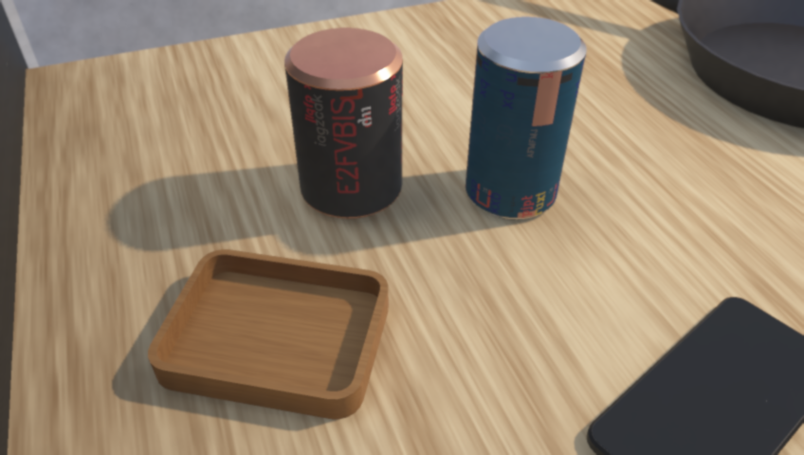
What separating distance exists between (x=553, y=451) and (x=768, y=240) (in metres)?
0.231

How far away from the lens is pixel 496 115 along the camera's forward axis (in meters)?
0.423

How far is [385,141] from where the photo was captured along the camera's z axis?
44.1 centimetres

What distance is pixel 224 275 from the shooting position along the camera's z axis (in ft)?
1.420

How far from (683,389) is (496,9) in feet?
1.563

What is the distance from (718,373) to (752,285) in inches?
3.43

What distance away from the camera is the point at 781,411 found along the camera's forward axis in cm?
35.6

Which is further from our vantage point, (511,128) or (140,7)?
(140,7)

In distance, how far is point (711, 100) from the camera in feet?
1.938

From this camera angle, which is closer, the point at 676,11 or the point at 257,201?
the point at 257,201

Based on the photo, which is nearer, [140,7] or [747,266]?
[747,266]

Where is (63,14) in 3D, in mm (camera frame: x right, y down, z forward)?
(-384, -241, 777)

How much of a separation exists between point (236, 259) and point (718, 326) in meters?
0.290

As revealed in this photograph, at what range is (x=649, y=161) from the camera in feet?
1.729

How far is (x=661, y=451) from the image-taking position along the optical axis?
339 millimetres

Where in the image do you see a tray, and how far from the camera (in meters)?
(273, 334), 0.399 meters

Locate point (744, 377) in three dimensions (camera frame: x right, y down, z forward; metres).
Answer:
(0.186, 0.081, 0.371)

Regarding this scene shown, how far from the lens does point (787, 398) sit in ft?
1.186
